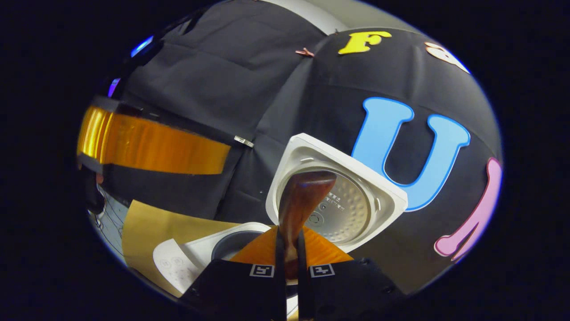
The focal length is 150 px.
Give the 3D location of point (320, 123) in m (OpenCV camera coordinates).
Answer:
(0.145, -0.198, 0.571)

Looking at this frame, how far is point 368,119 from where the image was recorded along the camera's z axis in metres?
0.367

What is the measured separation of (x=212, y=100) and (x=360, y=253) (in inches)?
36.78

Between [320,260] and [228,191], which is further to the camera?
[228,191]

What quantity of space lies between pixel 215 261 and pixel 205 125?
26.52 inches

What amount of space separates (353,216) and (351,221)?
0.016 m

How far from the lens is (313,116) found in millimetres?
610

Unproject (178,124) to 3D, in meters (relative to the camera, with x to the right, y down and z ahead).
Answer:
(-0.558, -0.236, 0.555)

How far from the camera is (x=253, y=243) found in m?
0.099

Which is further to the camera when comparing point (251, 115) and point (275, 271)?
point (251, 115)

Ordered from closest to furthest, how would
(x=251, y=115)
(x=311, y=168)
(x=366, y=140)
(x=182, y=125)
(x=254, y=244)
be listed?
1. (x=254, y=244)
2. (x=311, y=168)
3. (x=366, y=140)
4. (x=182, y=125)
5. (x=251, y=115)

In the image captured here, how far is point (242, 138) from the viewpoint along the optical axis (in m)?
0.721

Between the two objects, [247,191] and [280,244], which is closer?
[280,244]

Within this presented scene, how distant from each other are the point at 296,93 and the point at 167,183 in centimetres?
90.1

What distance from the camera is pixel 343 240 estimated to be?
0.233 m

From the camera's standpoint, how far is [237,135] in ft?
2.353

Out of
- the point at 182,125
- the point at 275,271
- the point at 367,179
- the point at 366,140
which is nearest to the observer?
the point at 275,271

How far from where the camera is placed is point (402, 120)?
26.8 cm

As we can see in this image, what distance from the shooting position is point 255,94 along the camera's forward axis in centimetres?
65.5

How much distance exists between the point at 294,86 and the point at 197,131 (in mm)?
566

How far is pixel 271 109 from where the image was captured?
0.748 metres

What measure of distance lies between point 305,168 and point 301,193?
0.160m

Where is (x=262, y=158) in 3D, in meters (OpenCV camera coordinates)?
(-0.130, -0.038, 0.756)
